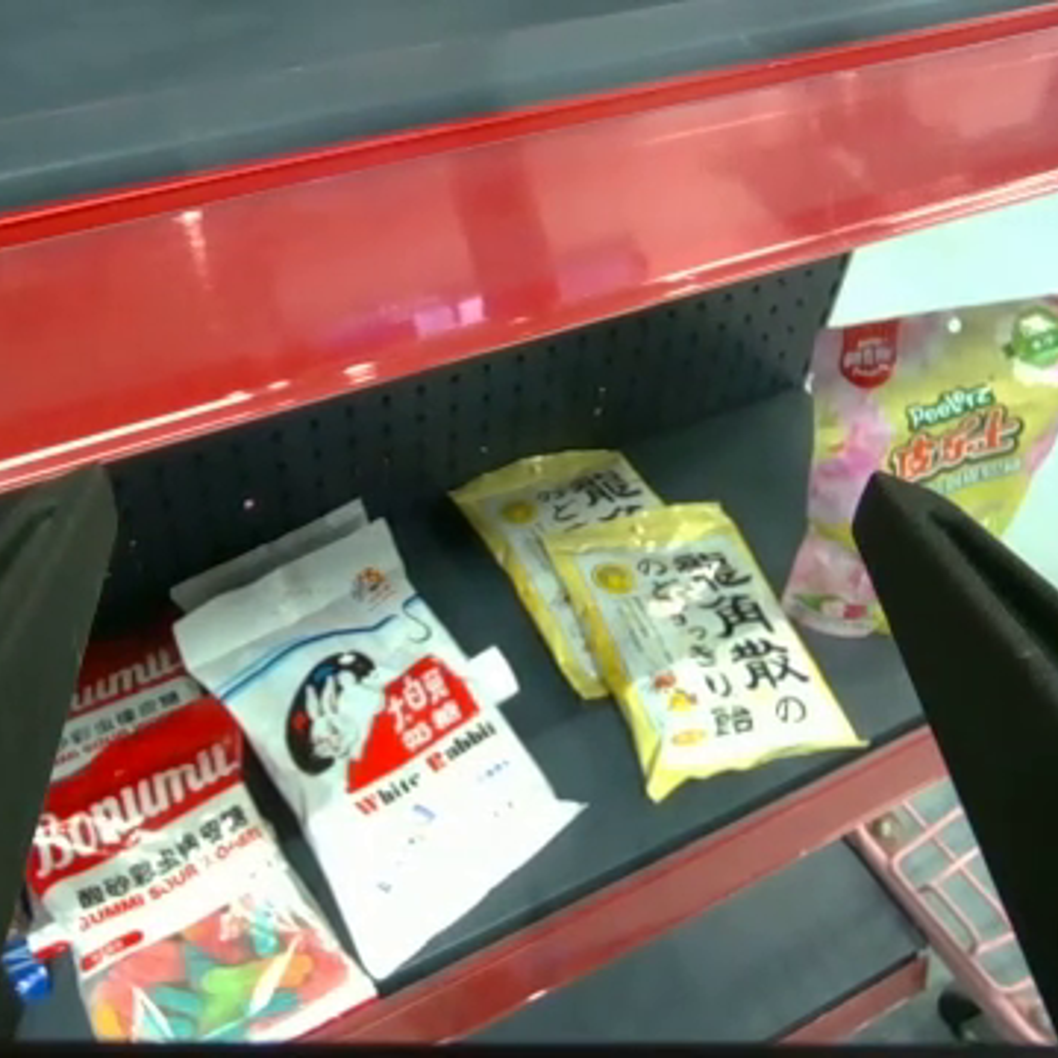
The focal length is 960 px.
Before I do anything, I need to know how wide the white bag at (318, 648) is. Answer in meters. about 0.124 meters
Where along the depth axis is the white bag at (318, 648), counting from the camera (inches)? about 21.4 inches
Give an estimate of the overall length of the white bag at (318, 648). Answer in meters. about 0.215 meters
